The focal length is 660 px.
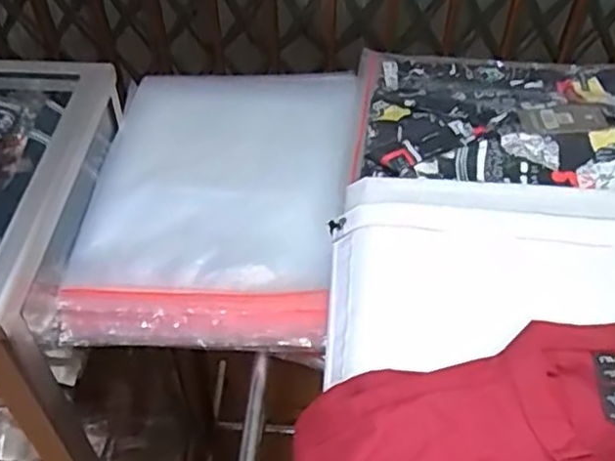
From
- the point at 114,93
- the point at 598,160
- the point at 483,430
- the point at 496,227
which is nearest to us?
the point at 483,430

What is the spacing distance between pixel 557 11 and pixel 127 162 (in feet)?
4.028

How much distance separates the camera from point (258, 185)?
77.3cm

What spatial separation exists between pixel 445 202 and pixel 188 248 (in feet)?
0.901

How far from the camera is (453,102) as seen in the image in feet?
2.525

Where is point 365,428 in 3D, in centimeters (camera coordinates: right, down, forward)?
(4.1, 14.1, 47.4)

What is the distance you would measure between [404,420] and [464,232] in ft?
0.635

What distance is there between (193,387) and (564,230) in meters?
0.958

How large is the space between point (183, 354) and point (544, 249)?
0.899 metres

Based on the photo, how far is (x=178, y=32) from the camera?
1.741m

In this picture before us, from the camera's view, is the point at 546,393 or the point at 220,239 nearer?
the point at 546,393

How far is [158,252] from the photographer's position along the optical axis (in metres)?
0.704

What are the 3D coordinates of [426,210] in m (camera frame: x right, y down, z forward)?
(0.108, -0.018, 0.607)

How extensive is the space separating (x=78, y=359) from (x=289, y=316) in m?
0.275

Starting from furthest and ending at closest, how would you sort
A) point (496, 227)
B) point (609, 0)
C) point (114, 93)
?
1. point (609, 0)
2. point (114, 93)
3. point (496, 227)

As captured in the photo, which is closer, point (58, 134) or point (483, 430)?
point (483, 430)

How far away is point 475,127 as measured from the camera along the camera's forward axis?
73.3 cm

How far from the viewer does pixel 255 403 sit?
651mm

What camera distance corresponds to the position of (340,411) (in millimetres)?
491

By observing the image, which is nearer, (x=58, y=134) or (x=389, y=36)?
(x=58, y=134)

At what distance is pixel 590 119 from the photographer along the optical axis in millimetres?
729

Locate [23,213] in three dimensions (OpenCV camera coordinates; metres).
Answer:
(-0.271, -0.016, 0.626)

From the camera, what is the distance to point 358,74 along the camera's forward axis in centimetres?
84.4
